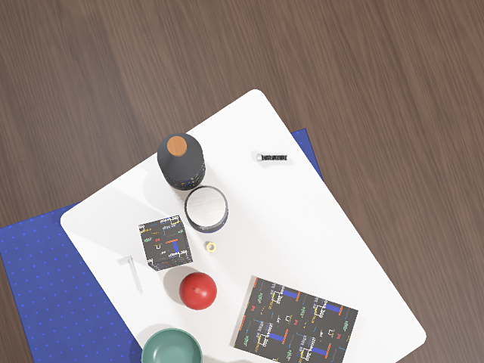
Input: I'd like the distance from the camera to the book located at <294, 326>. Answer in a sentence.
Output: It's about 2.29 m away.
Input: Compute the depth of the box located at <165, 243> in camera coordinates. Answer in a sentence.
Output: I'd estimate 2.10 m.
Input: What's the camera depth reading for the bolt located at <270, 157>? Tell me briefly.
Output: Close to 2.32 m.
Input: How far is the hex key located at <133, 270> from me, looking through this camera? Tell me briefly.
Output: About 2.31 m.
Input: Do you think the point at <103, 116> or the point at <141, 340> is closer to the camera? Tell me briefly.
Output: Closer: the point at <141, 340>
